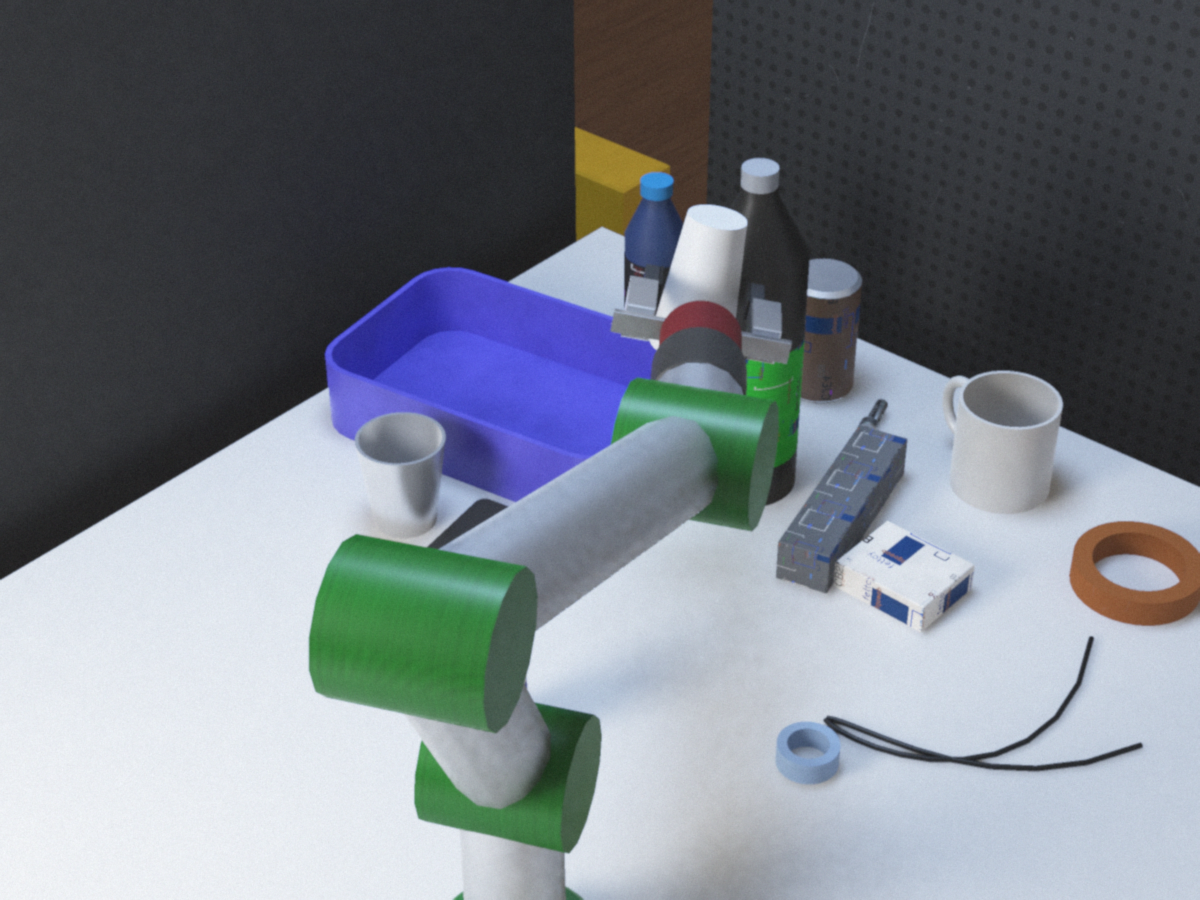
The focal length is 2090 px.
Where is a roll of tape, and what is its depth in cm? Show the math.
Pixel: (805, 766)
Edge pixels: (776, 750), (839, 755)
Apparent size = sqrt((839 - 776)^2 + (755 - 750)^2) = 63 px
True size: about 4.6 cm
Depth = focal length * true size / apparent size = 2090 * 4.6 / 63 = 152.6 cm
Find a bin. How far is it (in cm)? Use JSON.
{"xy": [488, 376], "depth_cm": 198.1}
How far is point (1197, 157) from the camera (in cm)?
192.0
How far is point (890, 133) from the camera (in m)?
2.147
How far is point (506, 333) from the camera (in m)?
2.016
